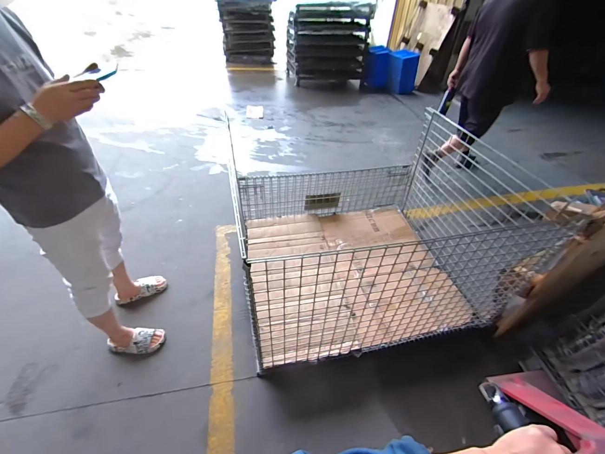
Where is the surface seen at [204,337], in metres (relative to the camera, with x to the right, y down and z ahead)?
(-0.516, 0.578, 1.488)

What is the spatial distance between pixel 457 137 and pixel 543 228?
0.642 m

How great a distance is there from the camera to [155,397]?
1.248 meters

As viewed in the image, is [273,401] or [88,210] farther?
[273,401]

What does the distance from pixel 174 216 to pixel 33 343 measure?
106.8 cm

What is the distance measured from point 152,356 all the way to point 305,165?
1.961 meters

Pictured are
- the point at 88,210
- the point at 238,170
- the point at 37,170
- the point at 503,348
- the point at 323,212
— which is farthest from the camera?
the point at 238,170

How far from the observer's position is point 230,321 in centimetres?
155.6

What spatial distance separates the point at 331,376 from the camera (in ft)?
4.393

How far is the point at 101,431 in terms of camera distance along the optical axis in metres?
1.146

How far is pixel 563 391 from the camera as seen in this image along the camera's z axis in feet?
4.176

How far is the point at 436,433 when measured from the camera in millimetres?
1349

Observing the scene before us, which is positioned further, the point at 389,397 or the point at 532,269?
the point at 389,397

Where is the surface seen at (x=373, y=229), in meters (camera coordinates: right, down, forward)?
(0.491, 0.014, 1.961)

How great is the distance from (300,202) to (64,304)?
1.470 m

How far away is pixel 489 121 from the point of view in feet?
7.322

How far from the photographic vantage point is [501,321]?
4.999 feet

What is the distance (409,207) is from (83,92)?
184.6 centimetres

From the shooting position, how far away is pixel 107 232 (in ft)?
3.682

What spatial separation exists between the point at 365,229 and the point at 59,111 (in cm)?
167.1

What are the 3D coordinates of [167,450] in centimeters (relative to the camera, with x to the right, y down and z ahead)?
(-53.8, 89.2, 113.1)

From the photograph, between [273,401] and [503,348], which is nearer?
[273,401]

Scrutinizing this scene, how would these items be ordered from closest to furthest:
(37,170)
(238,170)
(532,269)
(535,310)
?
(37,170) < (532,269) < (535,310) < (238,170)
